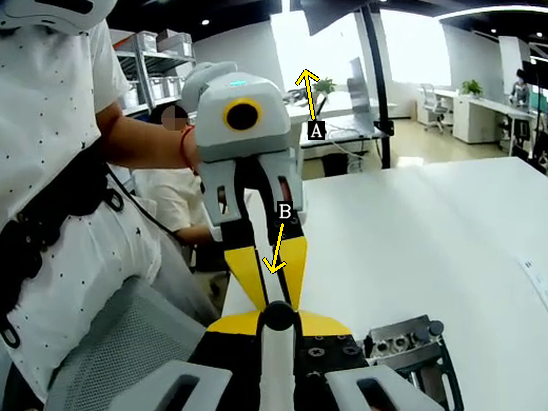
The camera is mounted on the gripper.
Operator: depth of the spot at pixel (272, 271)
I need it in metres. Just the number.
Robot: 0.395
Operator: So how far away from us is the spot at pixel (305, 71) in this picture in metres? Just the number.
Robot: 3.624
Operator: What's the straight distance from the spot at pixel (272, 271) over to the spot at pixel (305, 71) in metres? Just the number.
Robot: 4.208
